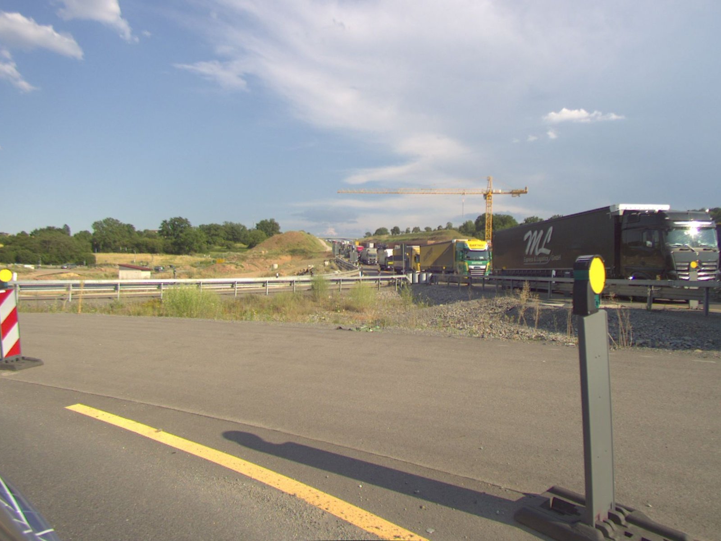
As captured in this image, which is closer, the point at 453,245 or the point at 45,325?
the point at 45,325

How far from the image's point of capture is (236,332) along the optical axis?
33.2ft

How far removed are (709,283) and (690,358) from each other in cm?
656

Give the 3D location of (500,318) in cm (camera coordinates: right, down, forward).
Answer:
(482, 163, 1544)

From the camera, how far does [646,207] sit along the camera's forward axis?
1957 cm

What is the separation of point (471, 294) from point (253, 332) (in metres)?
16.9

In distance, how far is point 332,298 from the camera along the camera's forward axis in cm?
2726

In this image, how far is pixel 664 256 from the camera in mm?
16899

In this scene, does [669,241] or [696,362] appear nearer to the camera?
[696,362]

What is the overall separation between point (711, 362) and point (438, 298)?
20.2 m

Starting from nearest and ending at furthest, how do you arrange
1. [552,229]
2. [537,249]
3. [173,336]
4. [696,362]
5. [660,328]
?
1. [696,362]
2. [173,336]
3. [660,328]
4. [552,229]
5. [537,249]

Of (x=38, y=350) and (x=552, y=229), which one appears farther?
(x=552, y=229)

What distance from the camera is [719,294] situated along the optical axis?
37.6 ft

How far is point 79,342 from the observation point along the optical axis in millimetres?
8976

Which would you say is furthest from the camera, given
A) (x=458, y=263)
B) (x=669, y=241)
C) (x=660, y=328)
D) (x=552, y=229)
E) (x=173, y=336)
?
(x=458, y=263)

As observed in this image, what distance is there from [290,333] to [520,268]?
867 inches

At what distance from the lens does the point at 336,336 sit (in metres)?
9.12

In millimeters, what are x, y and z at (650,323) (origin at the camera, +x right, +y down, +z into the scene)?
(6878, 1212, 10595)

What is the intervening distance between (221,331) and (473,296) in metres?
16.0

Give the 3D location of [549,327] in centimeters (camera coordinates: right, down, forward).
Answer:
(539, 158, 1279)

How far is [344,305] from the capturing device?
24.6 metres

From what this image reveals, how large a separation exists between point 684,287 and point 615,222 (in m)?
7.61

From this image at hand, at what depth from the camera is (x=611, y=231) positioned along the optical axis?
19.8 m
